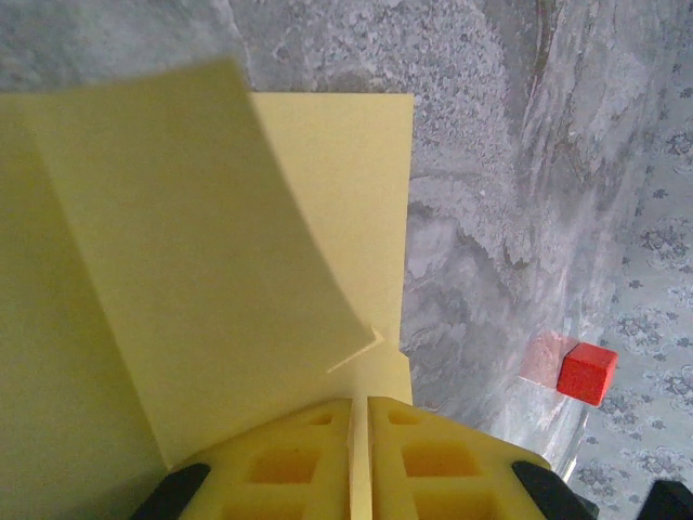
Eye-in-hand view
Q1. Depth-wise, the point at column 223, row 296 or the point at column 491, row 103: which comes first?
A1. point at column 223, row 296

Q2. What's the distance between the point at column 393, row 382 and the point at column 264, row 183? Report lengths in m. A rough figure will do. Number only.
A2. 0.07

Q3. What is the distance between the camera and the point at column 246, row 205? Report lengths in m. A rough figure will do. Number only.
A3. 0.06

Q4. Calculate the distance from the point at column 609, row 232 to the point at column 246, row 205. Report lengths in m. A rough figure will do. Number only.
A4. 0.37

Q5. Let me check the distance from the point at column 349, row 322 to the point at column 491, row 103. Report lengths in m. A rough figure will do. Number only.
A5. 0.08

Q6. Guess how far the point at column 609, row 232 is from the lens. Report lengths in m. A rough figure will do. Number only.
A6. 0.35

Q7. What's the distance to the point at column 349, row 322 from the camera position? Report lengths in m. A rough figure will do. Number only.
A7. 0.09

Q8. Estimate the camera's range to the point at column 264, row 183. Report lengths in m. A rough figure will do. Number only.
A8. 0.07

